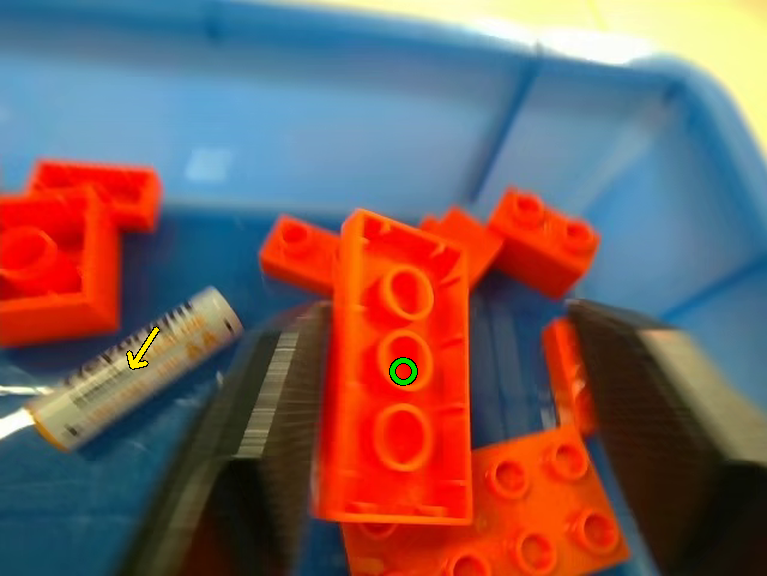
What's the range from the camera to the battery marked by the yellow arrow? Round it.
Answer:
5 inches
